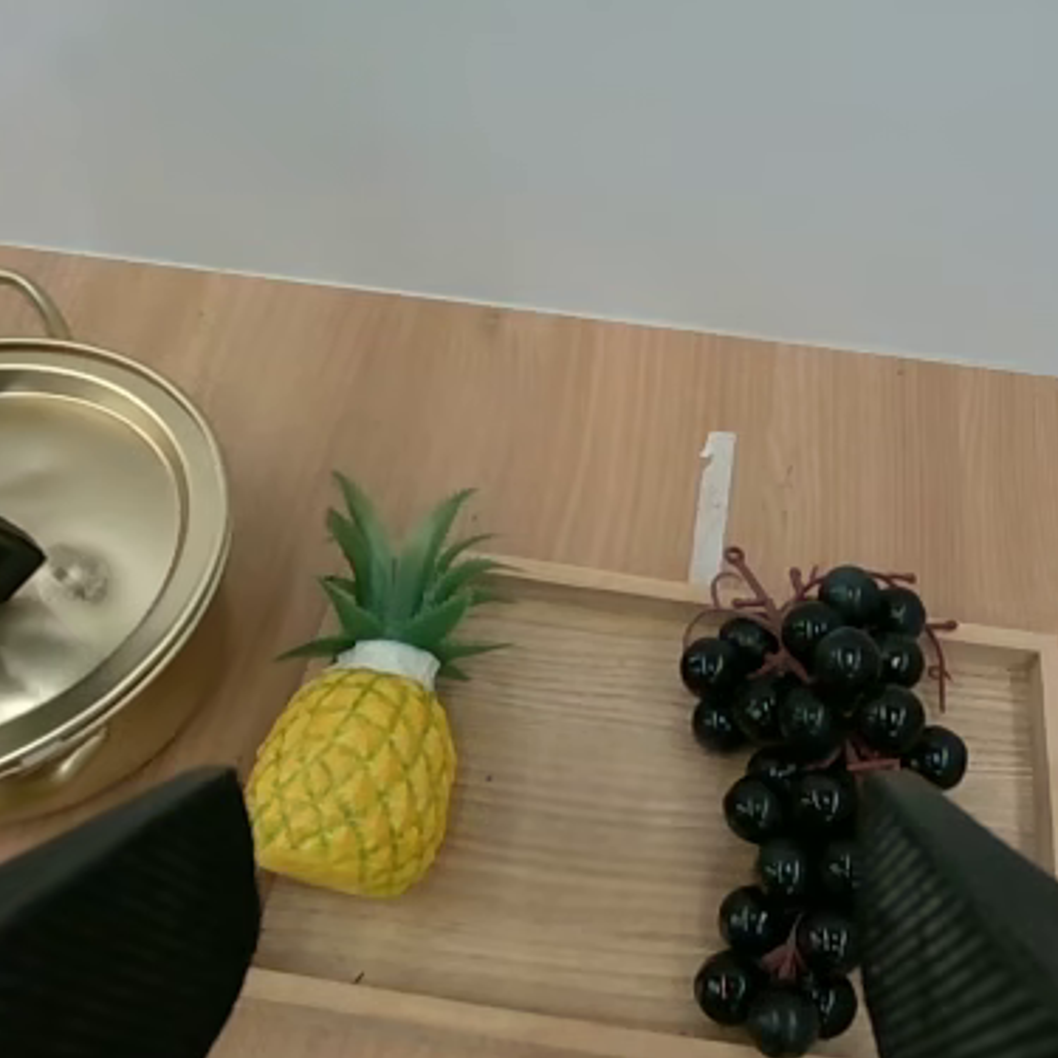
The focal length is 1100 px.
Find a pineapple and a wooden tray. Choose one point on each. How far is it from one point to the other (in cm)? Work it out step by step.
Pineapple: at (348, 794), depth ≈ 30.5 cm
Wooden tray: at (554, 932), depth ≈ 34.2 cm
Difference across the image ≈ 7.5 cm
Depth difference = 34.2 - 30.5 = 3.7 cm
Distance = sqrt(difference across the image^2 + depth difference^2) = sqrt(7.5^2 + 3.7^2) = 8.4 cm
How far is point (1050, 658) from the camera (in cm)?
38.9
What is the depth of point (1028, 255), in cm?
44.6
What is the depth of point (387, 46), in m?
0.401
